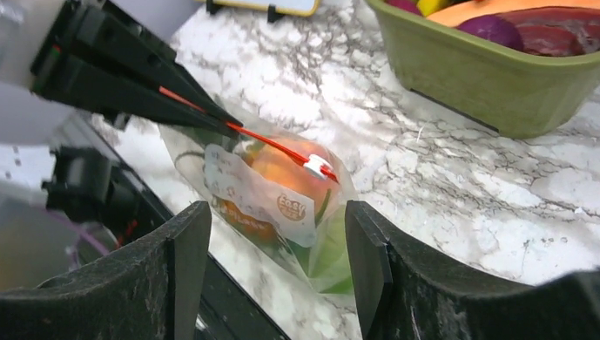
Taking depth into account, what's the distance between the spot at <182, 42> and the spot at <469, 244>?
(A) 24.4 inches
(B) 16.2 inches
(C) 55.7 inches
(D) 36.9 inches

(A) 24.4 inches

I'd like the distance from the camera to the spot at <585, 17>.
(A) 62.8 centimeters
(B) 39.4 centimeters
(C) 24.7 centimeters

(B) 39.4 centimeters

